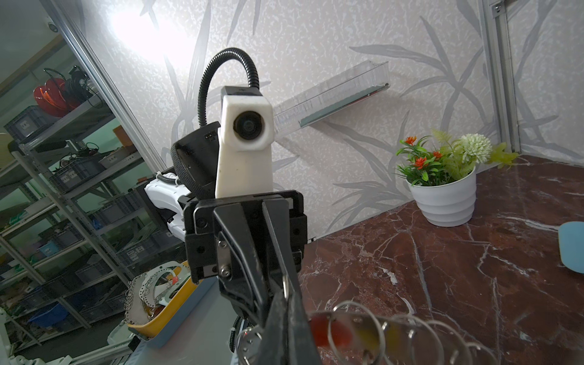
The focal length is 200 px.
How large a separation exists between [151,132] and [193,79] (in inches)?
8.77

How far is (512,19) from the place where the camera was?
496 millimetres

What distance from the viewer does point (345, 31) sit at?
563 millimetres

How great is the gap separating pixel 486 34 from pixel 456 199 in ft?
1.46

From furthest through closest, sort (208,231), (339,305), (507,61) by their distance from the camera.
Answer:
1. (507,61)
2. (339,305)
3. (208,231)

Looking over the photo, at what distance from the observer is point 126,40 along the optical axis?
59.9 cm

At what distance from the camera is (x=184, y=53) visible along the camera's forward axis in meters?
0.60

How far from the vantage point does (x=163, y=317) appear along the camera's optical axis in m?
0.58

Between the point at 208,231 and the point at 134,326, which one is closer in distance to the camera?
the point at 208,231

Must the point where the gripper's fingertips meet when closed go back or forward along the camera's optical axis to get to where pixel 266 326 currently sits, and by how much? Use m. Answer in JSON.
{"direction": "back", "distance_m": 0.024}

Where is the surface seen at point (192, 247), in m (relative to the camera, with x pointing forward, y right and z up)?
(0.160, -0.071, -0.047)

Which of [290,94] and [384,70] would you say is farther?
[290,94]

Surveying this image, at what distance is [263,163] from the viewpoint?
0.17 meters

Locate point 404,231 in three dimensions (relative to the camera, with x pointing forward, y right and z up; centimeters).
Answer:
(52.4, 30.7, -11.5)

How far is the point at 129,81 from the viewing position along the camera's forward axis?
63.4cm

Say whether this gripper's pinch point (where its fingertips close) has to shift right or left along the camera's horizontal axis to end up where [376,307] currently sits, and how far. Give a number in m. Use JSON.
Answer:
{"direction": "right", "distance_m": 0.179}

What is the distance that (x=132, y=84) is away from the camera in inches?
25.06

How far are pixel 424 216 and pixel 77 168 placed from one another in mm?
2722

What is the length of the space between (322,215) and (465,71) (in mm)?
572

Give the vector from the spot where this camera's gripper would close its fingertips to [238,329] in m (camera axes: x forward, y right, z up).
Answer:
(0.408, -0.111, -0.282)

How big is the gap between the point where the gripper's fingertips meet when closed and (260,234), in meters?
0.08

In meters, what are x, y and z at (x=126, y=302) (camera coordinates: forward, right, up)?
(0.647, -0.495, -0.349)

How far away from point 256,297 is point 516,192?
2.157 ft

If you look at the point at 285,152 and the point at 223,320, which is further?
the point at 285,152

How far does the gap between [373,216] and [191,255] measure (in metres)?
0.59

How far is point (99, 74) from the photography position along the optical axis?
0.61m

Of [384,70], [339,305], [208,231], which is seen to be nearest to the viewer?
[208,231]
